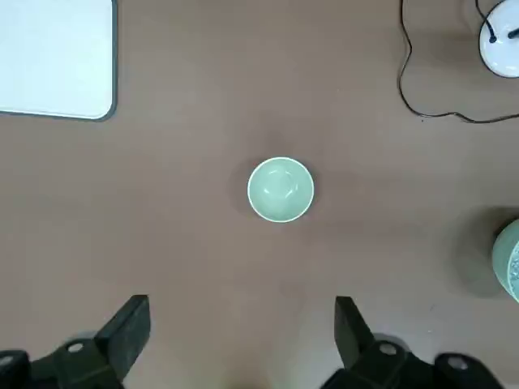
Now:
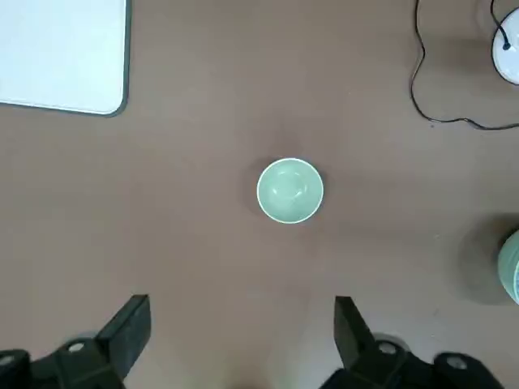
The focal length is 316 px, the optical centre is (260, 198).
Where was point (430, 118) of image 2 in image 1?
[419, 113]
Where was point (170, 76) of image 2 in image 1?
[159, 79]
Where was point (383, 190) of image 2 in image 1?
[374, 186]
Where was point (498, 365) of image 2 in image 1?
[496, 360]
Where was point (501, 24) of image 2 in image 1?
[487, 17]
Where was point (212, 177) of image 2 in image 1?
[204, 178]
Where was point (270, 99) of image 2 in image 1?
[259, 99]
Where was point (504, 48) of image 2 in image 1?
[491, 41]
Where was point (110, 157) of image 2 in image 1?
[102, 161]
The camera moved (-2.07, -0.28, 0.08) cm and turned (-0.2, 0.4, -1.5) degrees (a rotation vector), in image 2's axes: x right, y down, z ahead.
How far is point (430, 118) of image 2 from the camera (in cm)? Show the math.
Same point in image 1: (419, 113)
Lens distortion: small
Corrected for the turn = (419, 113) rotated by (0.2, -0.4, 1.5) degrees = (419, 116)
Disparity in x = 419 - 430 = -11 px
Pixels from centre = 419 - 260 = 159 px
Depth = (focal length * move right - pixels from centre * move ahead) / disparity = (316 * (-2.07) - 159 * 0.08) / (-11) = (-654.12 - 12.72) / (-11) = -666.84 / (-11) = 60.6 cm
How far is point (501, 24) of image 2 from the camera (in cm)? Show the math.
Same point in image 1: (487, 17)
Lens distortion: small
Corrected for the turn = (487, 17) rotated by (0.2, -0.4, 1.5) degrees = (489, 22)
Disparity in x = 489 - 501 = -12 px
Pixels from centre = 489 - 260 = 229 px
Depth = (focal length * move right - pixels from centre * move ahead) / disparity = (316 * (-2.07) - 229 * 0.08) / (-12) = (-654.12 - 18.32) / (-12) = -672.44 / (-12) = 56.0 cm
